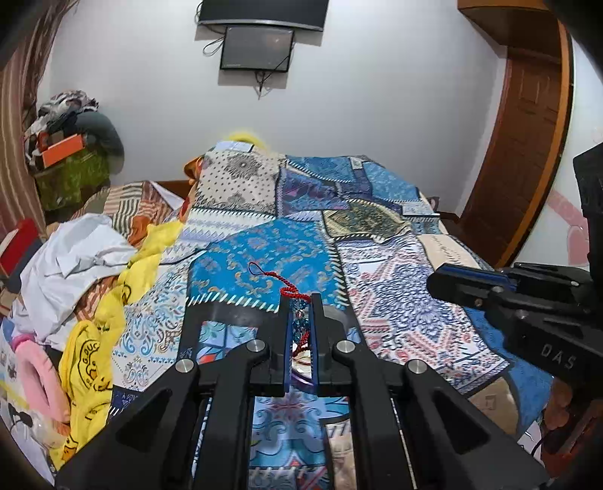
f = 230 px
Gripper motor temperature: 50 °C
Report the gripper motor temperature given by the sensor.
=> The gripper motor temperature is 50 °C.
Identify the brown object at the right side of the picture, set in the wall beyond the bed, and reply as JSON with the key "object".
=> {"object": "door"}
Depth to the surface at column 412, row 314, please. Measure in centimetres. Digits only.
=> 24.8
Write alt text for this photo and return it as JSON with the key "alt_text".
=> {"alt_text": "A black gripper in front of a bed with a blue patchwork-patterned cover, with a pile of clothes and fabric on the left and a brown door on the right."}
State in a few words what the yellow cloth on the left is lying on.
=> On the bed
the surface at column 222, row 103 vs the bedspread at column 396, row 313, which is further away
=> surface at column 222, row 103
